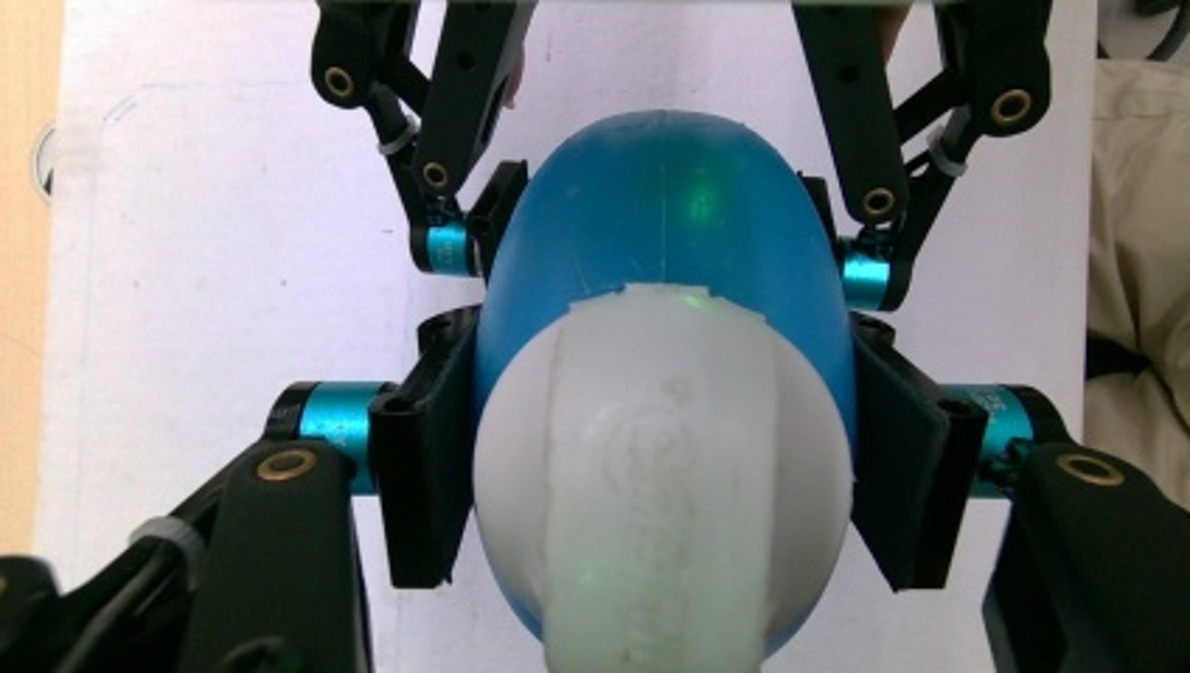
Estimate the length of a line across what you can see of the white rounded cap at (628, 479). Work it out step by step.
True size ≈ 4.3 cm
Edges: (475, 479), (848, 479)
Apparent size = 848 - 475 = 373 px
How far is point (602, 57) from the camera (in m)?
0.287
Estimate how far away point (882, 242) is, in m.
0.122
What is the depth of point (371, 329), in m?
0.297
